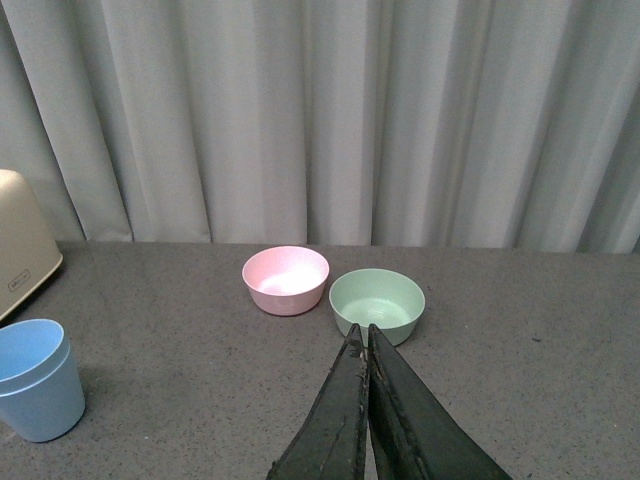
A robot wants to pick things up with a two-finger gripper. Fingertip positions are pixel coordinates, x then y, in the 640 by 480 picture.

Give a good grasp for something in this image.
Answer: [[382, 335], [418, 349]]

